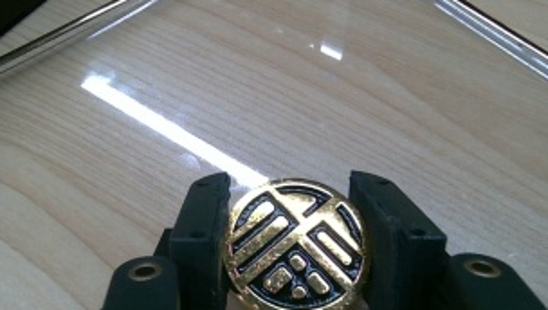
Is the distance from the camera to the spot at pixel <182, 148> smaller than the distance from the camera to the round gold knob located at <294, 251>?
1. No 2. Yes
1

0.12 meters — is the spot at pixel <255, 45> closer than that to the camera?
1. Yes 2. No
2

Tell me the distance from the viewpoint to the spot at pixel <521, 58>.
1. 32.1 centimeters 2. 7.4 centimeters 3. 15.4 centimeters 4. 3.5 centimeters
3

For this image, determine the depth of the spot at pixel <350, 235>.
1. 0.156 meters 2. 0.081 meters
2

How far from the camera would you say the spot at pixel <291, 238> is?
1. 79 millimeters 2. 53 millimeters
1

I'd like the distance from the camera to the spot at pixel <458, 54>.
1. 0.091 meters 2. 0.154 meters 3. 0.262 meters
2

